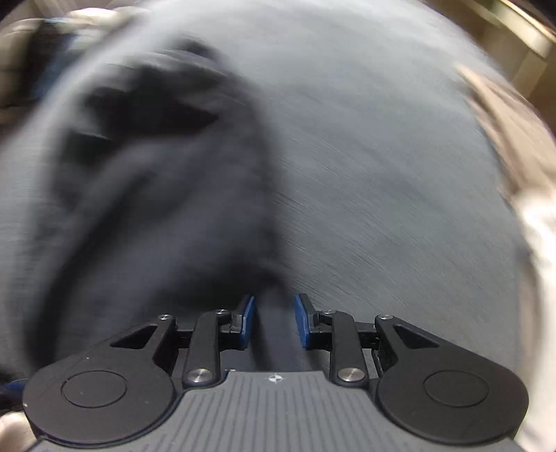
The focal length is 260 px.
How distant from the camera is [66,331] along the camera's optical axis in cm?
16.1

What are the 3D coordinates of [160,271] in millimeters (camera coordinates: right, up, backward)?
(-83, -21, -172)

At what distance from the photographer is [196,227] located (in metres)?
0.181

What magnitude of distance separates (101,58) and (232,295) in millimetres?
521

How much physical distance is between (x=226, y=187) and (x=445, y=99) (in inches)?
10.51

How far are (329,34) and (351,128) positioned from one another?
0.202 meters

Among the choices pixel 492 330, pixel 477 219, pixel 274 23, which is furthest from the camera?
pixel 274 23

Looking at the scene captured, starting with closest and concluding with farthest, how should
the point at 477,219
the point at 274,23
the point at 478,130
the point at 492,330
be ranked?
the point at 492,330 → the point at 477,219 → the point at 478,130 → the point at 274,23

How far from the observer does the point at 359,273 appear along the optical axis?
0.531ft

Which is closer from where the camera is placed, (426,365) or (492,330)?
(426,365)

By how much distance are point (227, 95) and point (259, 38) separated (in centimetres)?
14.6

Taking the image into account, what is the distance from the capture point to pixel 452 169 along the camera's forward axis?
0.615 feet

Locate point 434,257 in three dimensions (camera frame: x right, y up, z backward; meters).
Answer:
(0.112, -0.011, -0.162)

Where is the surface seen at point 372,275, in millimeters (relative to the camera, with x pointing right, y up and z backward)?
(62, -22, -161)

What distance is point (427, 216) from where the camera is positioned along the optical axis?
173 millimetres

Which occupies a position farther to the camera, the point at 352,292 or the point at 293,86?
the point at 293,86

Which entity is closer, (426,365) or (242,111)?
(426,365)

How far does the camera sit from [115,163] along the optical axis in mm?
208

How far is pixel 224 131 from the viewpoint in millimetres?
207

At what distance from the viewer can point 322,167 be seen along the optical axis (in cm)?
19.0

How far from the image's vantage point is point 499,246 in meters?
0.160

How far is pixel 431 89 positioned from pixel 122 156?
34.6 cm

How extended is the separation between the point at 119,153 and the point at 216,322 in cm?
21.5
